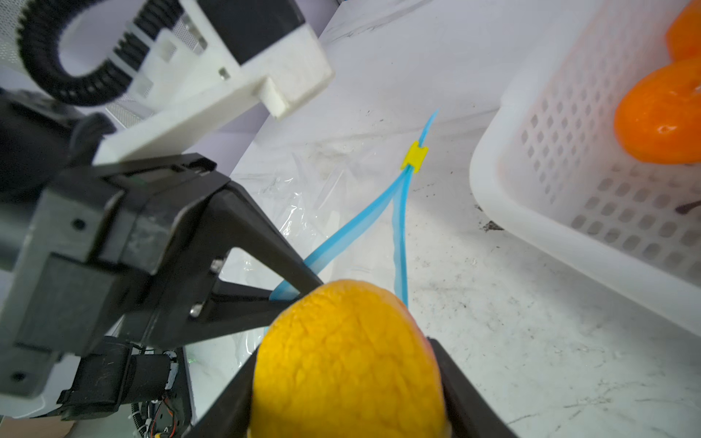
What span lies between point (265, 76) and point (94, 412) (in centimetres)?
46.7

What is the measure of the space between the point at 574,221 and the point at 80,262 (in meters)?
0.274

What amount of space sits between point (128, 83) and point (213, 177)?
0.144 ft

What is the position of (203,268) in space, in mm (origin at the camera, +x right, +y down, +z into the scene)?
(-58, 21, 100)

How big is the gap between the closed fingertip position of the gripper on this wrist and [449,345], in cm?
15.3

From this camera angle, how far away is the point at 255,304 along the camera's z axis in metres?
0.127

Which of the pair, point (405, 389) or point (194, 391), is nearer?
point (405, 389)

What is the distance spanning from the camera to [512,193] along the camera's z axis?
0.426 ft

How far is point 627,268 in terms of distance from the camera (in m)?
0.092

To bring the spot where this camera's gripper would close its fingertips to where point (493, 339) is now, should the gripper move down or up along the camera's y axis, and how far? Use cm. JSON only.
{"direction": "down", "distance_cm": 4.3}

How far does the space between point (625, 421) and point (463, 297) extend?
104 mm

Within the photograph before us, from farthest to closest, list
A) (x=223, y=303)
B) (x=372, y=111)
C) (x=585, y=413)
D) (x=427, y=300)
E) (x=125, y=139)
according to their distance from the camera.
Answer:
(x=372, y=111) > (x=427, y=300) > (x=585, y=413) > (x=223, y=303) > (x=125, y=139)

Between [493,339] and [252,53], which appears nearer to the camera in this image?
[252,53]

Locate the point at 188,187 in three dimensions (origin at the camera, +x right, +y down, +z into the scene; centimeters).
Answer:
(-6.1, -0.9, 9.5)

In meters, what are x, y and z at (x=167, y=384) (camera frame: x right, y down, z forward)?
(-0.290, 0.262, 0.397)

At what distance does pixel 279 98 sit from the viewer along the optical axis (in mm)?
96

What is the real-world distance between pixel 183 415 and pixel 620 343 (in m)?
0.496

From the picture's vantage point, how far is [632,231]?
0.166 metres

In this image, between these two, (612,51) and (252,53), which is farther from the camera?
(612,51)

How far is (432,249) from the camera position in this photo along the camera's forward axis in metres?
0.244

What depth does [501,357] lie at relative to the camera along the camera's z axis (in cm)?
18.5

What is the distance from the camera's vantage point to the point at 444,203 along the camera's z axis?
0.832ft

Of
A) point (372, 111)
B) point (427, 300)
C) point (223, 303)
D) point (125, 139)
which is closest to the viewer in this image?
point (125, 139)

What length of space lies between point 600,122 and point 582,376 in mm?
164

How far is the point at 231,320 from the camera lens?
116 millimetres

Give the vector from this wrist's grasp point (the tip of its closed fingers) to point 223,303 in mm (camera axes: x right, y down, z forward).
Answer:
(-61, -7, 30)

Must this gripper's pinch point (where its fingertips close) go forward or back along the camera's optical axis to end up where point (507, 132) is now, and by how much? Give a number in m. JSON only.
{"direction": "forward", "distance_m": 0.045}
